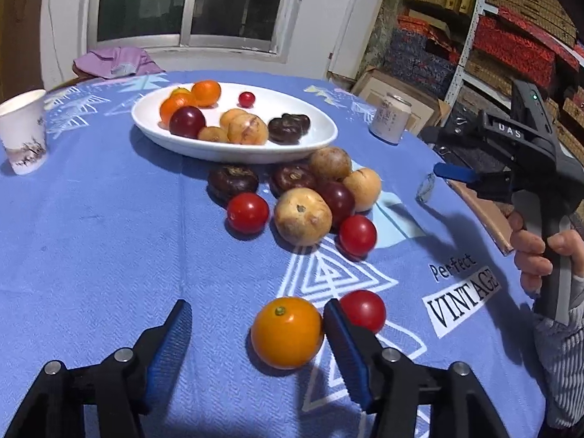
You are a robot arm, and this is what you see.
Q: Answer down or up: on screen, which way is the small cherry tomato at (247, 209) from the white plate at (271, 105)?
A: down
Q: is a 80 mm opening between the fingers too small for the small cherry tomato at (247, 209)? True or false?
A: false
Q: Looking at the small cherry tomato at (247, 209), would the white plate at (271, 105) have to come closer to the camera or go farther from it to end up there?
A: closer
